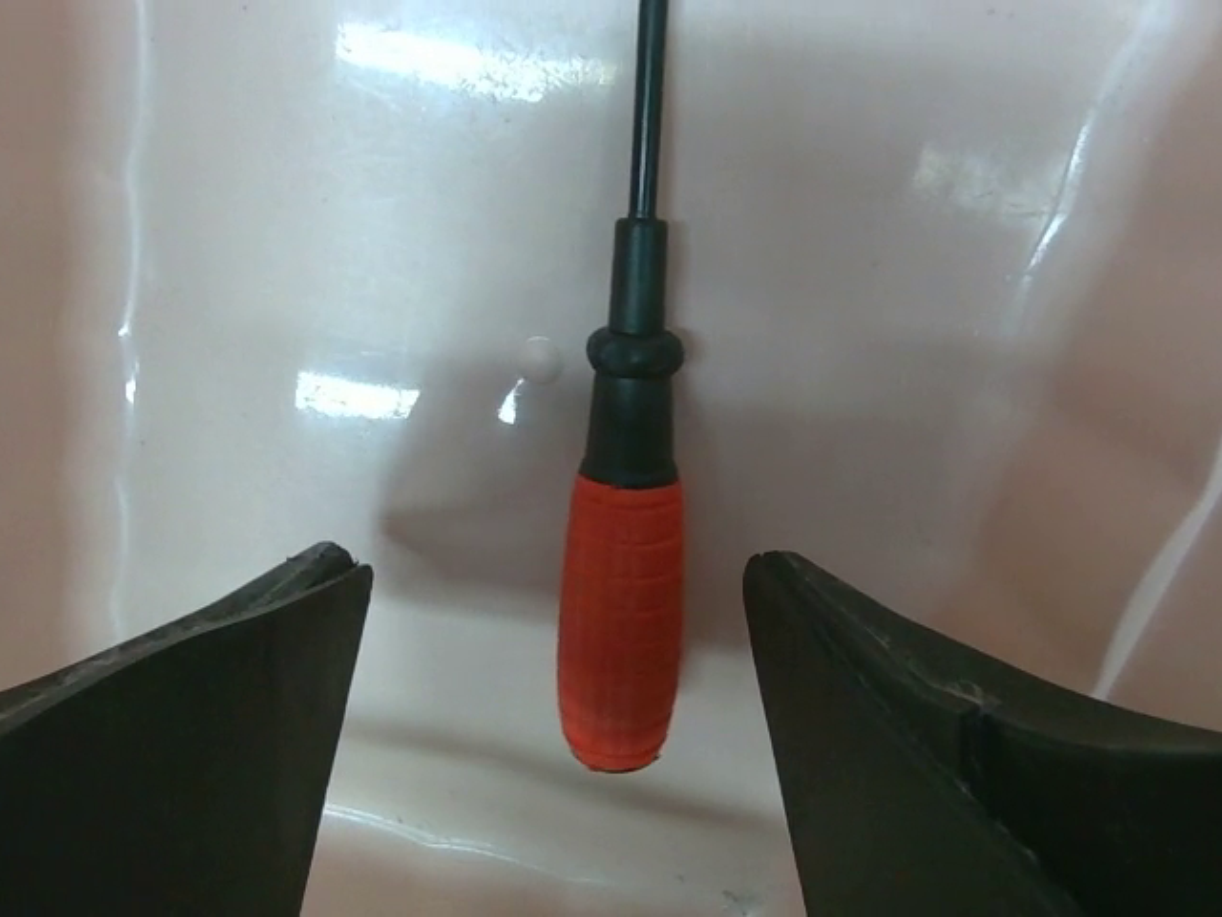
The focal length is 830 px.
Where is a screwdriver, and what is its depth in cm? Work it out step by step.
Location: (627, 545)
Endpoints: (617, 771), (632, 127)
Size in pixels = sqrt((632 - 617)**2 + (771 - 127)**2) = 644 px
Real size ~ 11.1 cm
Distance from the camera = focal length * real size / size in pixels = 830 * 11.1 / 644 = 14.3 cm
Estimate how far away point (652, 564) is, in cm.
14.0
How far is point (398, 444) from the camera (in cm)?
15.3
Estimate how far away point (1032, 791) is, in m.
0.060
